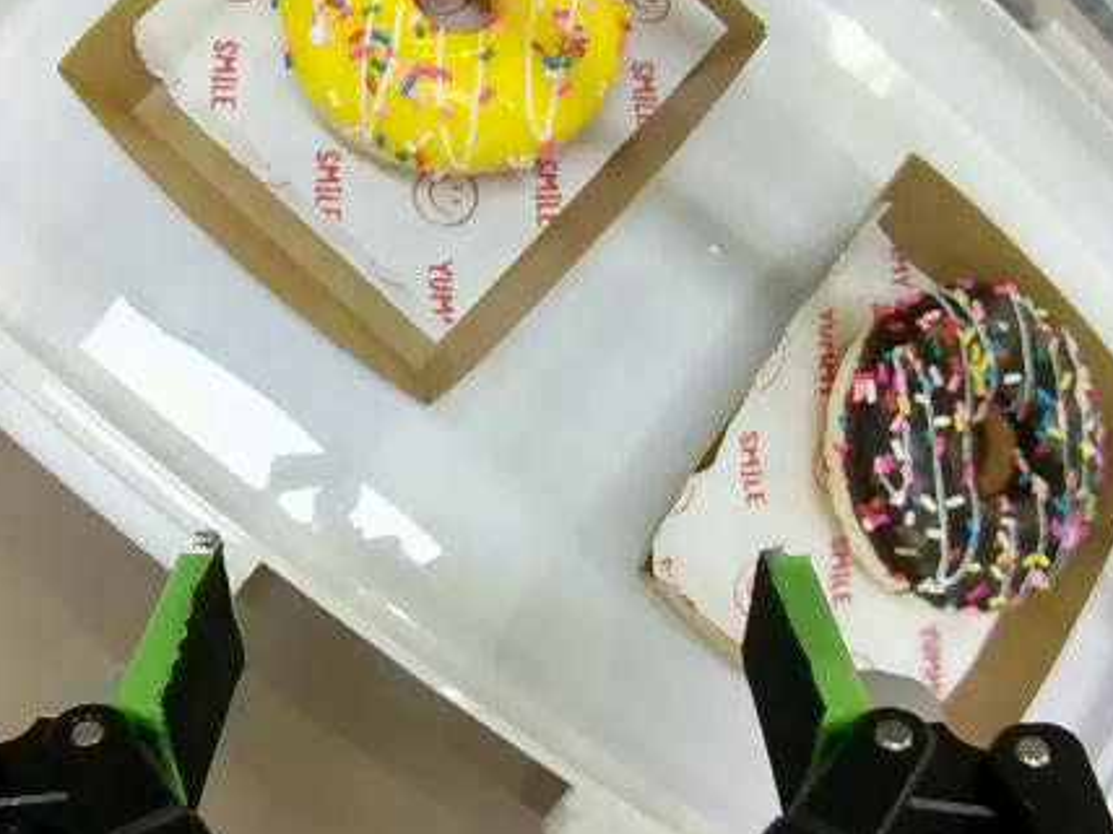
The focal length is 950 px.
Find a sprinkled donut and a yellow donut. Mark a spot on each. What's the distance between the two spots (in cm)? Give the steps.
Sprinkled donut: pixel (960, 357), depth ≈ 22.6 cm
Yellow donut: pixel (451, 100), depth ≈ 22.6 cm
Difference in the image plane ≈ 15.0 cm
Depth difference = 22.6 − 22.6 = 0.0 cm
Total distance = √(difference in the image plane² + depth difference²) = √(15.0² + 0.0²) = 15.0 cm
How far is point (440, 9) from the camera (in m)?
0.246
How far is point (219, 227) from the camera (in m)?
0.238
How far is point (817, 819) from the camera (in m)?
0.080
